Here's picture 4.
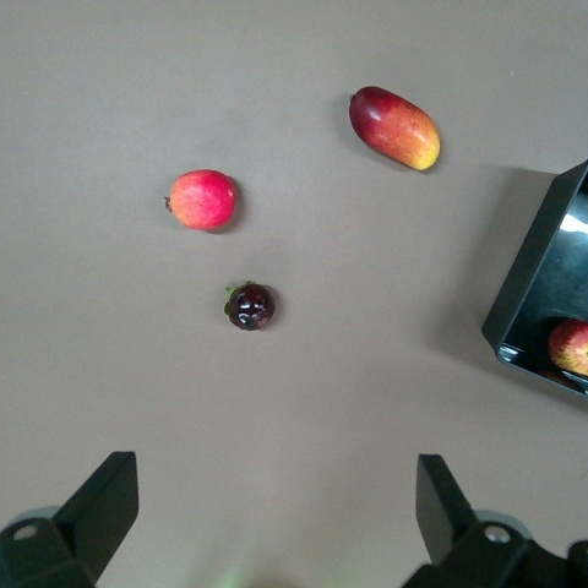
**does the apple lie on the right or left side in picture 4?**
right

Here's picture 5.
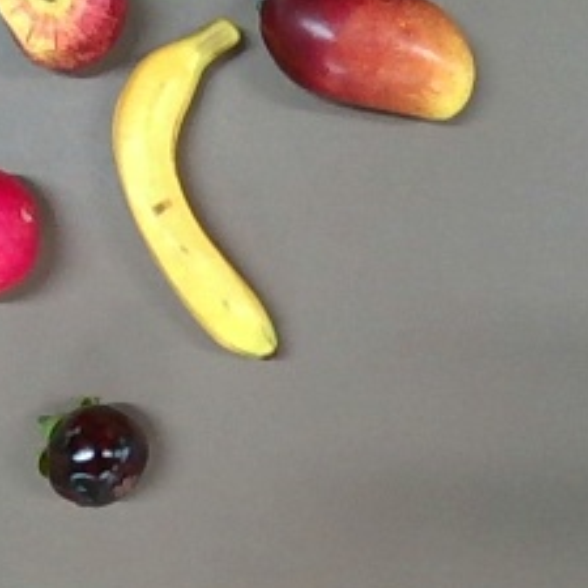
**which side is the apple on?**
left

